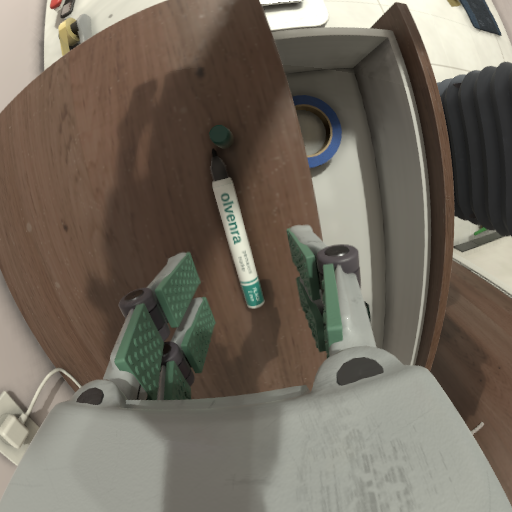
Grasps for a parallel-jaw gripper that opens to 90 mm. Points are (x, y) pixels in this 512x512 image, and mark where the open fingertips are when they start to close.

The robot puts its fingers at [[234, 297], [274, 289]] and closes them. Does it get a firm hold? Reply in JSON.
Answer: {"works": false, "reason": "off_balance"}

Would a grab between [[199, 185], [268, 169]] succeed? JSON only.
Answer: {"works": false, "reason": "off_balance"}

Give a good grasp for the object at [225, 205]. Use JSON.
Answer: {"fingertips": [[215, 236], [258, 225]]}

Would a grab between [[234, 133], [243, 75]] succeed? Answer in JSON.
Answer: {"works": false, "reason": "finger_hits_object"}

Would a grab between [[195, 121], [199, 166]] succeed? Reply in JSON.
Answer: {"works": false, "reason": "slips"}

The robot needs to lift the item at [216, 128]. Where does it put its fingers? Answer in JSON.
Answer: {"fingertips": [[220, 116], [226, 161]]}

